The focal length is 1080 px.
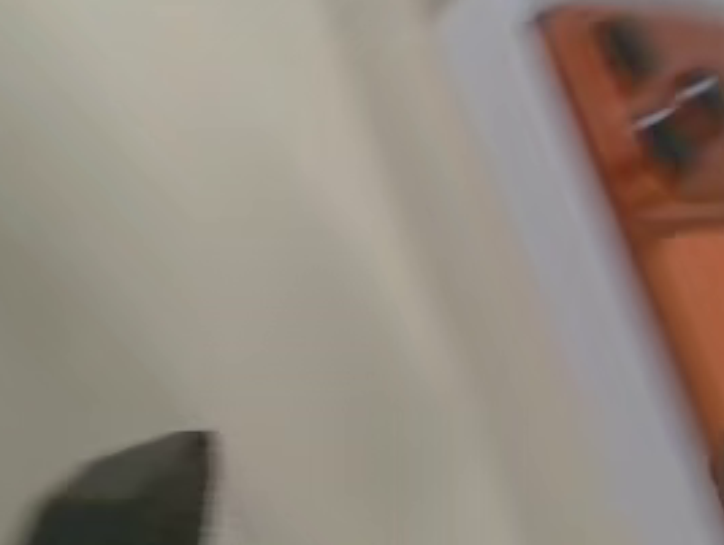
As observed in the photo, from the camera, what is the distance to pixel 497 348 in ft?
0.606

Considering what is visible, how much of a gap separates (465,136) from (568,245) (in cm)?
3.0

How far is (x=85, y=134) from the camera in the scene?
0.157m

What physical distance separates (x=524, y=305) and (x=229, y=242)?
0.191 ft

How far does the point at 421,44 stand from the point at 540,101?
28 mm

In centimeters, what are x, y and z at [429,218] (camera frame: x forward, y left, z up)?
(19.0, -1.2, 0.9)

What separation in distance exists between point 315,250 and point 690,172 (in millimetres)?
79

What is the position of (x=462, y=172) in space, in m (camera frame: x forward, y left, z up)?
(0.199, -0.018, 0.018)

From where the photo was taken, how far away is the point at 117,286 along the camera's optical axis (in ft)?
0.487

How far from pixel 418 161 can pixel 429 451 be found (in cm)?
5.5

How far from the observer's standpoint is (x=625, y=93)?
20.5cm

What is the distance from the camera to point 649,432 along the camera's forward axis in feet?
0.579

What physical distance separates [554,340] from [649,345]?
1.8 cm

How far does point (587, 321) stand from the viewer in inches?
7.32

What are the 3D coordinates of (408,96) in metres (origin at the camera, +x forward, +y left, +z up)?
(0.200, -0.009, 0.032)

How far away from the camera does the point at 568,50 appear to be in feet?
0.664

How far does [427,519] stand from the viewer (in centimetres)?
16.0

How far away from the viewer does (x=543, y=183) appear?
193mm
